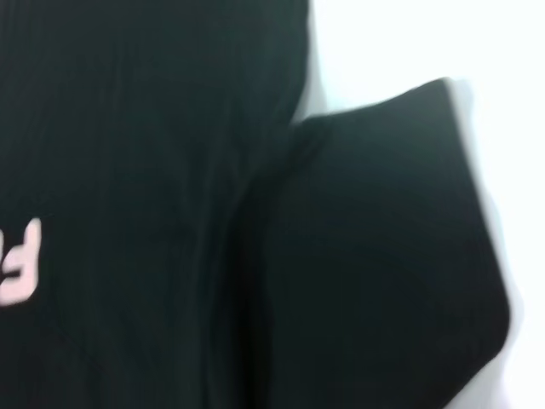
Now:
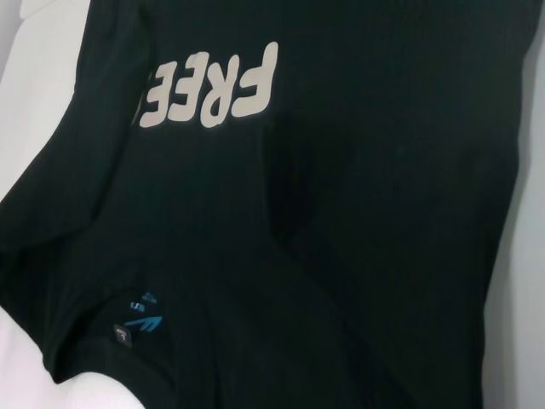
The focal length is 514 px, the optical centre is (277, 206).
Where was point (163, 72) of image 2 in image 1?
out of view
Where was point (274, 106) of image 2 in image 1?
[40, 291]
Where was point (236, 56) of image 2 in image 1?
[0, 231]
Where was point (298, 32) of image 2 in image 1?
[58, 211]
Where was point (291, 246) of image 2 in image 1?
out of view
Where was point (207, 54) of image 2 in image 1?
out of view
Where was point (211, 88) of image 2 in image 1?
out of view
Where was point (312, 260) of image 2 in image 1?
out of view
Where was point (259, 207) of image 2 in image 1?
[38, 402]
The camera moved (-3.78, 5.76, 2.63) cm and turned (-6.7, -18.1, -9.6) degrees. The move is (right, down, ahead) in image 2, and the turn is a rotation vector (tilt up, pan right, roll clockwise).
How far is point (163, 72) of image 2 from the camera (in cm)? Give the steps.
Match in image 1: out of view, so can't triangulate
Estimated depth ≈ 42.8 cm
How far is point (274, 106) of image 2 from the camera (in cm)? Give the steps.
Match in image 1: (40, 291)
Lens distortion: small
Without the rotation = (40, 291) rotated by (6.7, 18.1, 9.6) degrees = (213, 201)
Disparity in y = 201 − 106 = 95 px
Pixels from centre = 201 − 206 = -5 px
Depth = (focal length × move down − pixels from centre × move ahead) ÷ disparity = (514 × 5.76 − (-5) × 2.63) ÷ 95 = (2960.64 − (-13.15)) ÷ 95 = 2973.79 ÷ 95 = 31.3 cm
